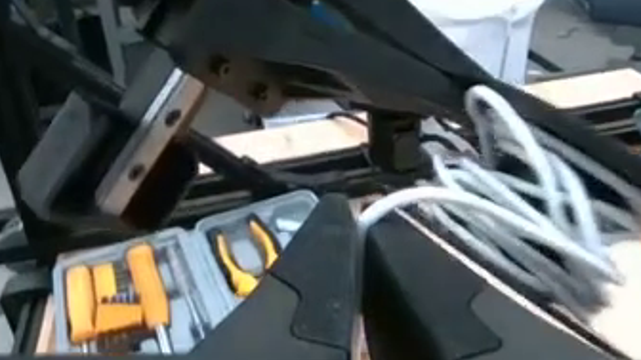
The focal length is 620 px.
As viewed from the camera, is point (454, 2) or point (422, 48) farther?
point (454, 2)

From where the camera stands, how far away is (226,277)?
53.1cm

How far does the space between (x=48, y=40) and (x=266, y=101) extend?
38.3 cm

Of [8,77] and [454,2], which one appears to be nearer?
[8,77]

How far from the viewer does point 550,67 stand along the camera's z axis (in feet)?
8.311

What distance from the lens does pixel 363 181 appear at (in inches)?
25.18

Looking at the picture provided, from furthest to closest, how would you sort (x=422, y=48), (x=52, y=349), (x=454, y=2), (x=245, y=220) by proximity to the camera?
1. (x=454, y=2)
2. (x=245, y=220)
3. (x=52, y=349)
4. (x=422, y=48)

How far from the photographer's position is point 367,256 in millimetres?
90

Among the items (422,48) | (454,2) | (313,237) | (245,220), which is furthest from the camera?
(454,2)

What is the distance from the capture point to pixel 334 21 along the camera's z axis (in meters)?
0.157

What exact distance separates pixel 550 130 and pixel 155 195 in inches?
4.93

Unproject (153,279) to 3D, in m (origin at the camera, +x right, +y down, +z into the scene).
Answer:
(-0.143, 0.084, 0.532)

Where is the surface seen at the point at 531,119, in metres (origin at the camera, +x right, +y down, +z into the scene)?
(0.048, -0.014, 0.141)

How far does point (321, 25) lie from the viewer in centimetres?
15.7

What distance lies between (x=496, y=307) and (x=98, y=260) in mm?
540

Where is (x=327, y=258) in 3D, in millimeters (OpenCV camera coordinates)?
(1, 10, 81)

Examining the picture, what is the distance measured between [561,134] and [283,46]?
7.1 cm

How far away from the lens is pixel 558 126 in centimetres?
14.0

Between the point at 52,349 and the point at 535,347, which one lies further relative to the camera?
the point at 52,349

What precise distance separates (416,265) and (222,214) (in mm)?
527

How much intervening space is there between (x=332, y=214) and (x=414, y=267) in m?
0.021

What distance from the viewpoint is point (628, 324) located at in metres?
0.484

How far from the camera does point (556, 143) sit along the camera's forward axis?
0.459 ft
